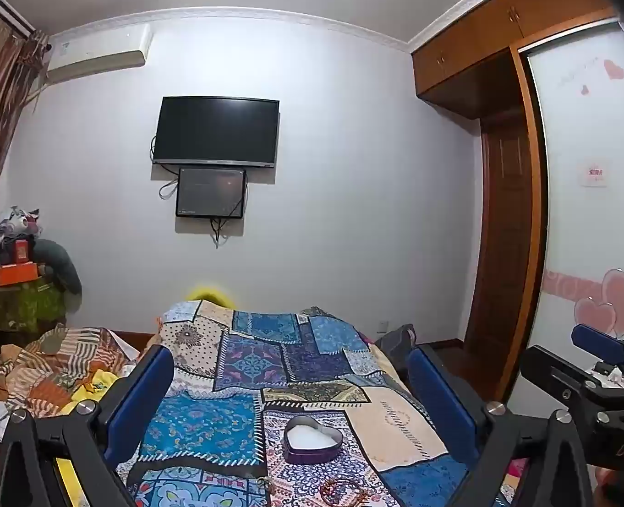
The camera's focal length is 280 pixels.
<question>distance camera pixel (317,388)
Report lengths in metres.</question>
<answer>I'd estimate 0.62m.</answer>
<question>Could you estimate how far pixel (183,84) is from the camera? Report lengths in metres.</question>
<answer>It's roughly 1.43m from the lens.</answer>
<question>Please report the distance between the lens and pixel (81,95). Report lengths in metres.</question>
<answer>About 1.22m.</answer>
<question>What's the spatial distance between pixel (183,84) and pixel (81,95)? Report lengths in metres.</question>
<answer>About 0.80m, straight-line.</answer>
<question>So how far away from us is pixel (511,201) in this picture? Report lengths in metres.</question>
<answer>Somewhere near 1.72m.</answer>
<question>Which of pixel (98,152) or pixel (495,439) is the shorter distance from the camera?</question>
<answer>Pixel (495,439) is nearer.</answer>
